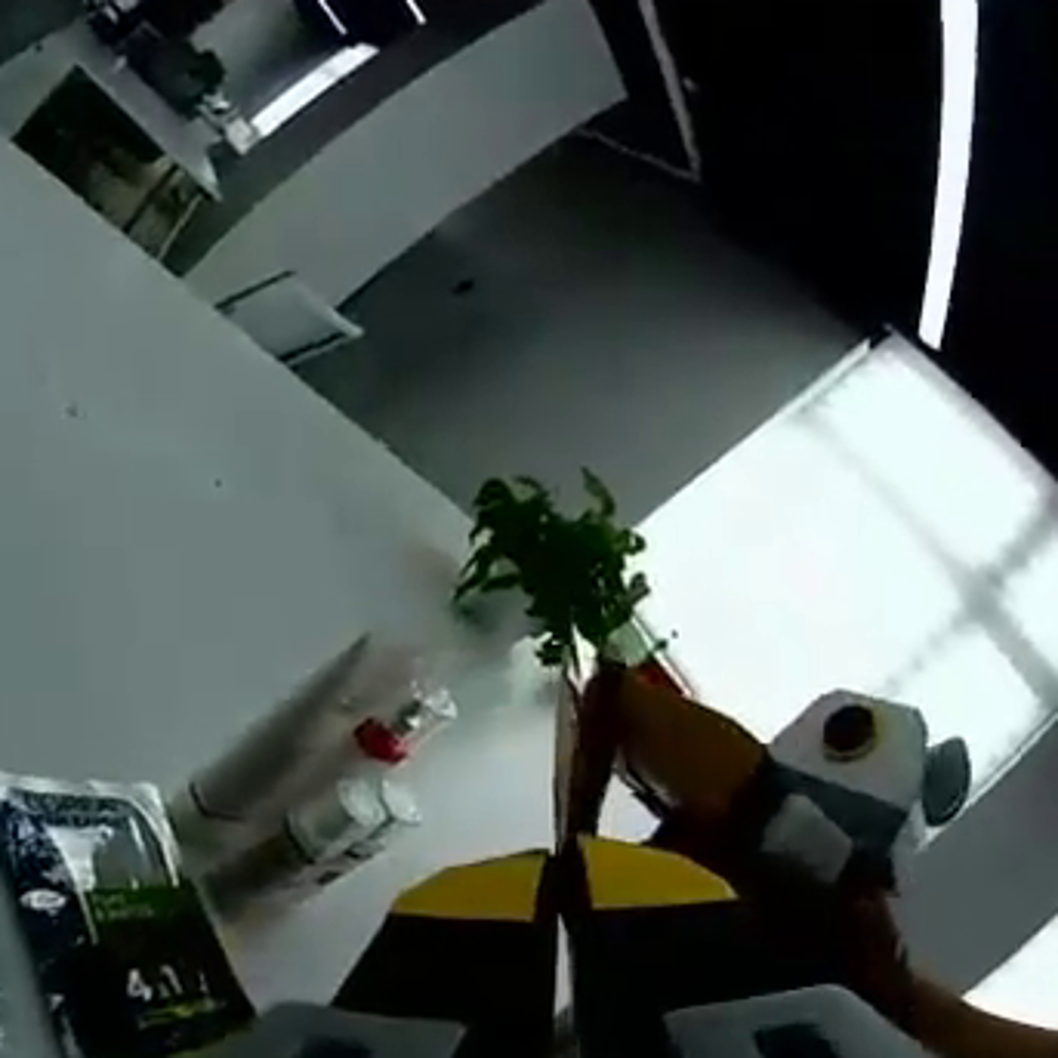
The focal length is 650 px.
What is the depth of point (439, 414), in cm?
325.8
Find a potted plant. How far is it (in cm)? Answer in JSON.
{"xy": [566, 562], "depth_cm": 111.6}
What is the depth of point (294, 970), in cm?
30.4
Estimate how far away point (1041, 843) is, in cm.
177.2
